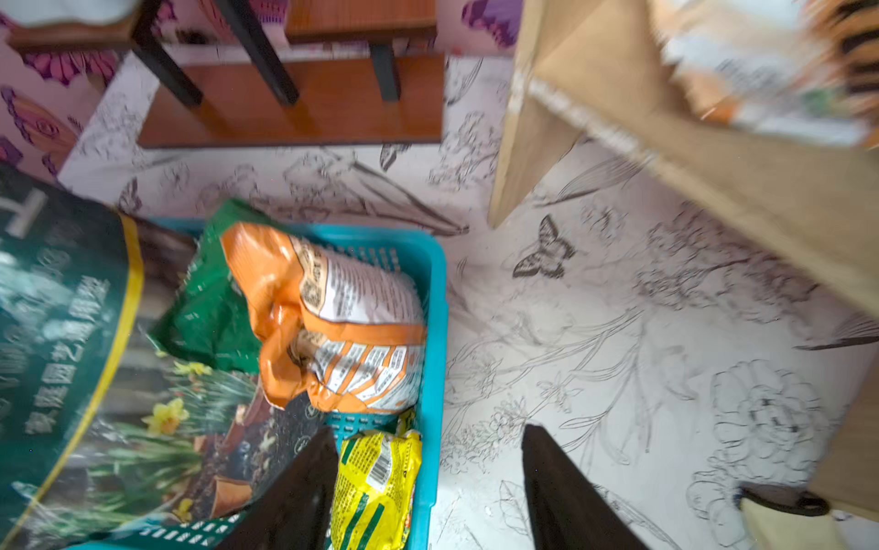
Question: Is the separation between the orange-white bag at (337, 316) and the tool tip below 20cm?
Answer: yep

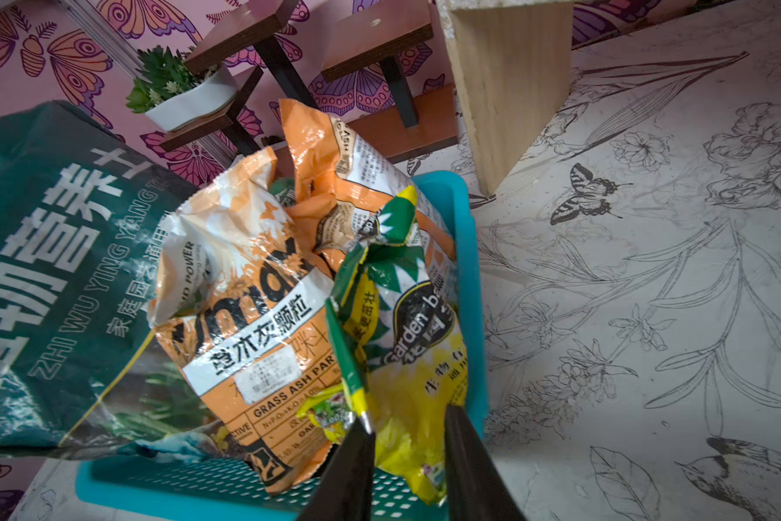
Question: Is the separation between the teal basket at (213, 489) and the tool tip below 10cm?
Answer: nope

